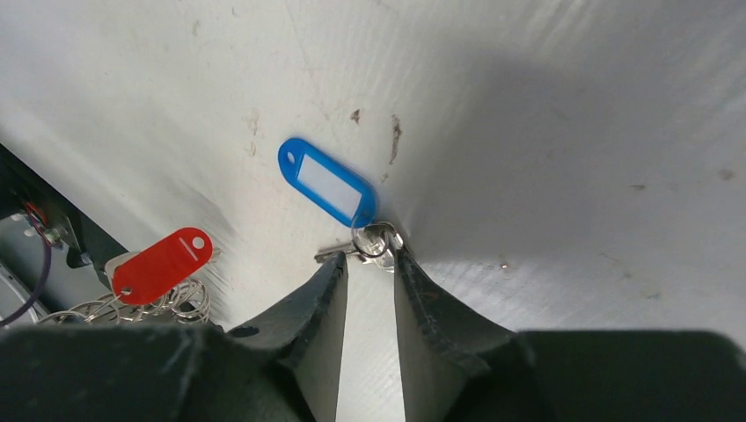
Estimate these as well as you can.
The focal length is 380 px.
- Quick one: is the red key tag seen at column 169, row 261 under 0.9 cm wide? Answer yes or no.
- no
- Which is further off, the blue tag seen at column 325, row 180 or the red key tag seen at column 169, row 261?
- I'd go with the red key tag.
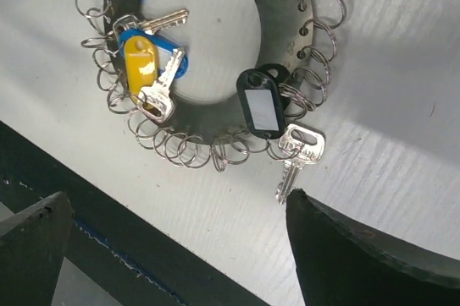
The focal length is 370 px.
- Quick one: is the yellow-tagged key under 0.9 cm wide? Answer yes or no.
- no
